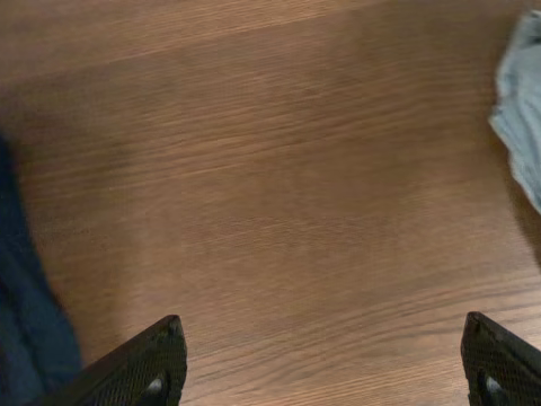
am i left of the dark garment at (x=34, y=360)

No

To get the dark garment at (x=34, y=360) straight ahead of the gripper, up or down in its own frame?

To aim directly at the dark garment at (x=34, y=360), the end effector must shift, in its own frame, down.

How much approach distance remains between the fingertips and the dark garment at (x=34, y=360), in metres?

Along where the gripper points, the separation between its tips and the dark garment at (x=34, y=360) is 0.097 m.

